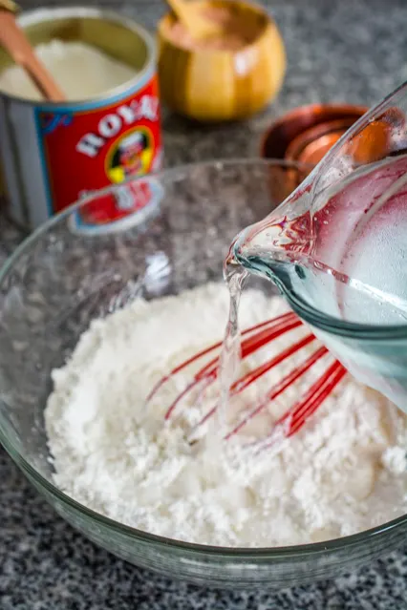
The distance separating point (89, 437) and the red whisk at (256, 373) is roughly 10.1 cm.
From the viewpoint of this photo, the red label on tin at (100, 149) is 75.8 cm away.
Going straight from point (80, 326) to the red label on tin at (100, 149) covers 11.2 cm.
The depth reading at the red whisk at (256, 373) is 68.1 cm.
